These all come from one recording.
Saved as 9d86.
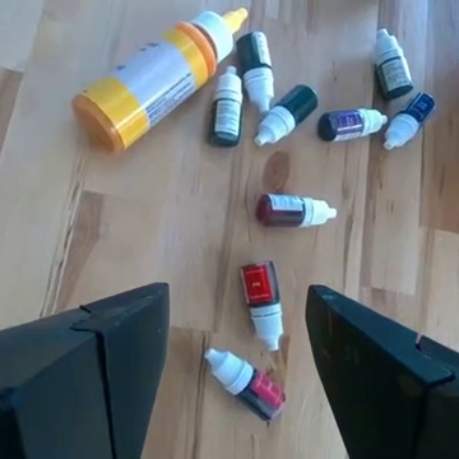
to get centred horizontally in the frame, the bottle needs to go right.
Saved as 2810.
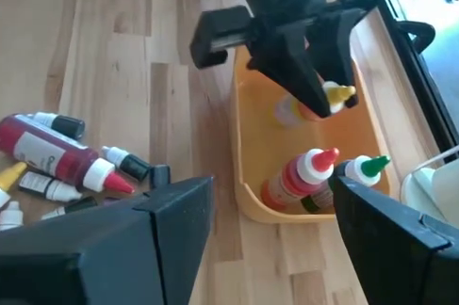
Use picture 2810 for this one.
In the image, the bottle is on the left.
